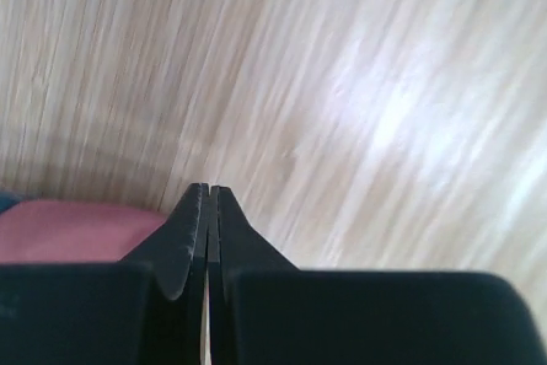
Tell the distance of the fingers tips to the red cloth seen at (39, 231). That's about 5.7 cm.
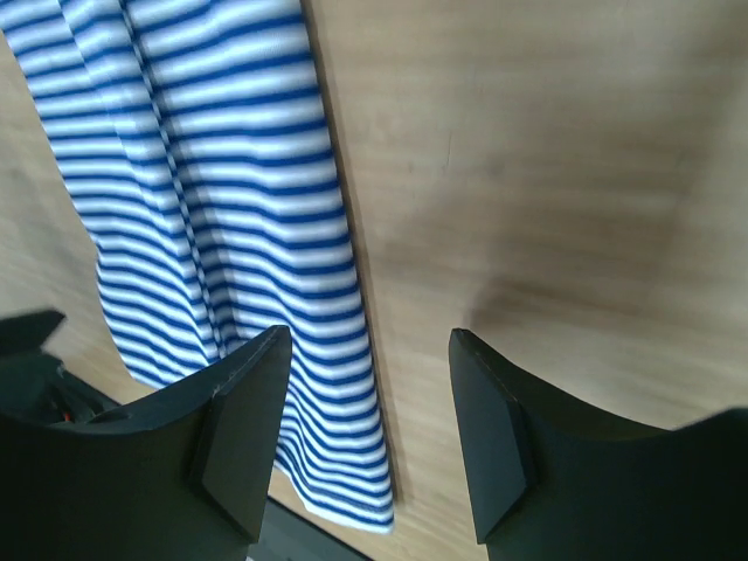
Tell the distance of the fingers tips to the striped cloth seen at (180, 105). That's about 10.9 cm.
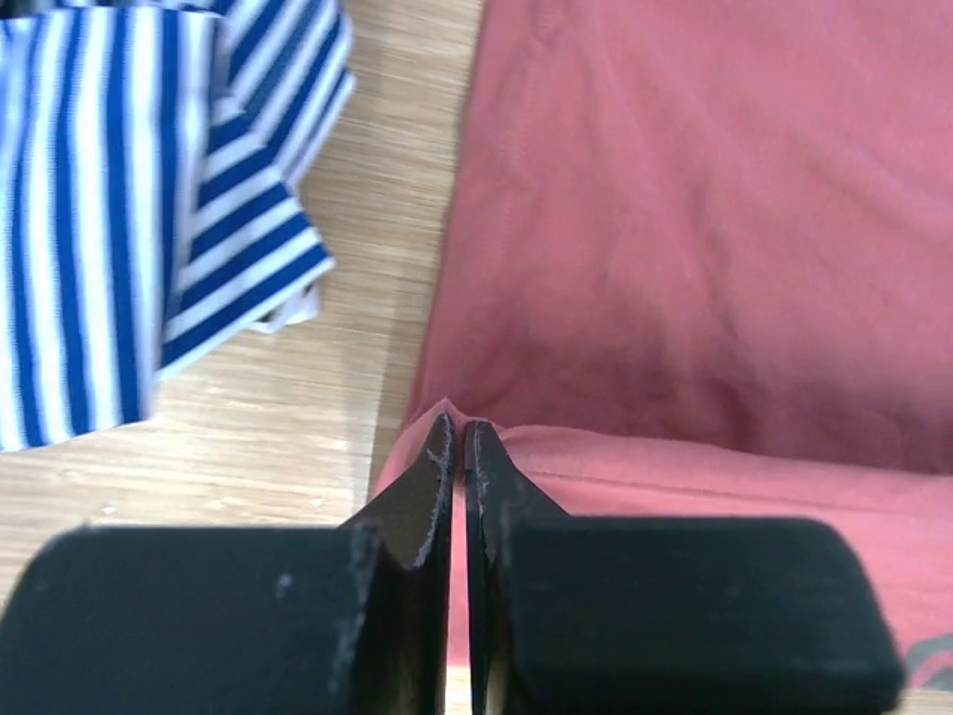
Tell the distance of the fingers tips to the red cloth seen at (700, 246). That's about 14.1 cm.
